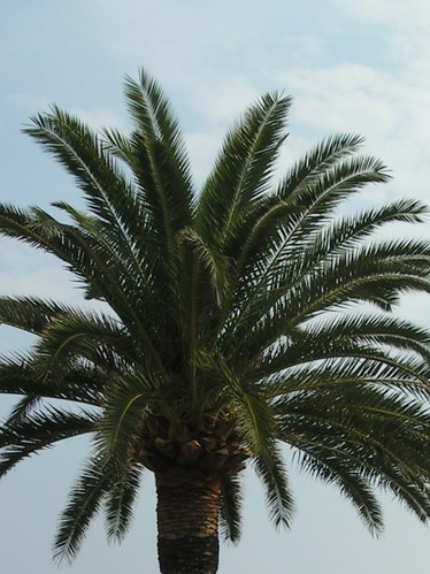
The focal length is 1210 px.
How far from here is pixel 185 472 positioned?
15.0 m

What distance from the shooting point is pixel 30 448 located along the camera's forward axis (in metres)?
16.3

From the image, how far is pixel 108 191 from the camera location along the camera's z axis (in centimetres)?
1522

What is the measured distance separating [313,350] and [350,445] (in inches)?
66.0

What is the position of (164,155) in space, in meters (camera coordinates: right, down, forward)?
(-0.62, -1.61, 15.20)

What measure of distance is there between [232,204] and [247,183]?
419 millimetres

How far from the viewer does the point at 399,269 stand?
15.2 metres

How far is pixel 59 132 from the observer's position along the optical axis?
601 inches

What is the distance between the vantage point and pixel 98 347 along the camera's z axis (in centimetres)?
1512

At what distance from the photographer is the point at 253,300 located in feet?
49.4

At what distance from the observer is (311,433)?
52.1 ft

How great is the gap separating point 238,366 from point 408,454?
2621mm

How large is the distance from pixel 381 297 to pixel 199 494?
3540 millimetres

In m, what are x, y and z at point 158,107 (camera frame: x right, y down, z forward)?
(-0.72, -2.26, 15.68)

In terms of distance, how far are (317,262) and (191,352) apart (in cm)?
229

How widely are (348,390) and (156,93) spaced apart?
451cm

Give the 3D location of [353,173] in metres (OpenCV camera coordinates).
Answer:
(1.80, -1.47, 15.97)

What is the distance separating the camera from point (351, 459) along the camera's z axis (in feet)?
53.3
